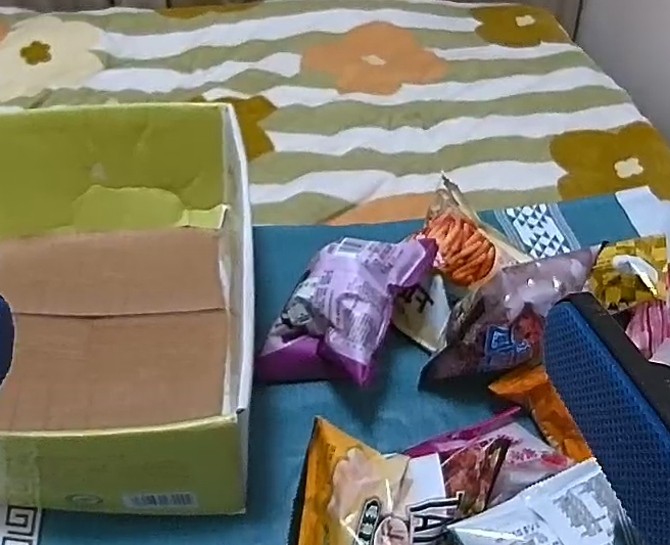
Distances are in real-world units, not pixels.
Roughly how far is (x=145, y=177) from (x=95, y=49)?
87.2 centimetres

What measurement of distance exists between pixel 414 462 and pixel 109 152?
0.389m

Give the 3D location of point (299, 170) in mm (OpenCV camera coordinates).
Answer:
(-59, -172, 1044)

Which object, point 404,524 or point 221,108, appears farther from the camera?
point 221,108

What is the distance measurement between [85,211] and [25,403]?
0.208 metres

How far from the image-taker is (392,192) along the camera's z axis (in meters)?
1.017

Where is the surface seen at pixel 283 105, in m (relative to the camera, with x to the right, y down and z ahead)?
(-0.100, -0.324, 1.188)

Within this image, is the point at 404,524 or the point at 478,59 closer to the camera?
the point at 404,524

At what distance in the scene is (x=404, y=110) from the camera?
3.915 ft

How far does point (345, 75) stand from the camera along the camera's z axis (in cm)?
127.7

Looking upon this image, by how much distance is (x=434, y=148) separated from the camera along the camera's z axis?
1105 mm

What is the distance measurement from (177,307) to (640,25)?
4.333 ft

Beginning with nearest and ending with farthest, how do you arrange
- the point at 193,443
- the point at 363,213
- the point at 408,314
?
the point at 193,443
the point at 408,314
the point at 363,213

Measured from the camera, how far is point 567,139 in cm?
112.8

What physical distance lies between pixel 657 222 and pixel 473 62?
0.824m

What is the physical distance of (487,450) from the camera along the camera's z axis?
1.280 feet

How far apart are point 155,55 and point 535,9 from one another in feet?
3.371

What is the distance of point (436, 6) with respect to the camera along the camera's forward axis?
1507mm

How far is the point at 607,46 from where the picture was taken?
1.472 meters

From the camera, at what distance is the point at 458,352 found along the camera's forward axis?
45.7 centimetres

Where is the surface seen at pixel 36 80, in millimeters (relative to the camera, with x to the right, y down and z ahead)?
(-634, -386, 1171)

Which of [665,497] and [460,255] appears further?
[460,255]

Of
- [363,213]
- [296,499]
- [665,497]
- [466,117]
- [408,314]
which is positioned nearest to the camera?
[665,497]
